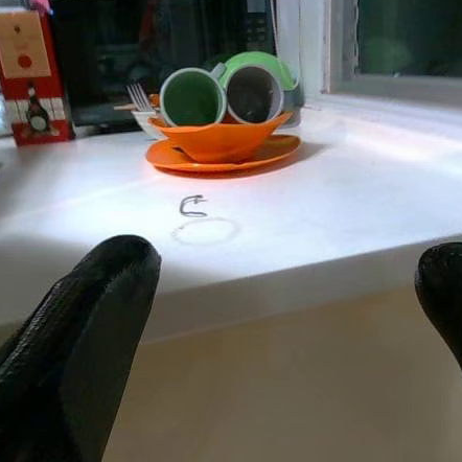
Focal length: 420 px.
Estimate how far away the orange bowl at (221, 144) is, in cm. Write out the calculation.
True size ≈ 4.7 cm
Endpoints: (220, 123), (222, 162)
Size in pixels = √((222 − 220)² + (162 − 123)²) = 39 px
Depth = focal length × true size ÷ size in pixels = 420 × 4.7 ÷ 39 = 50.6 cm
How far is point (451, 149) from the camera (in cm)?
47.2
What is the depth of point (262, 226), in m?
0.348
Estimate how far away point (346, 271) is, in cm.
29.2
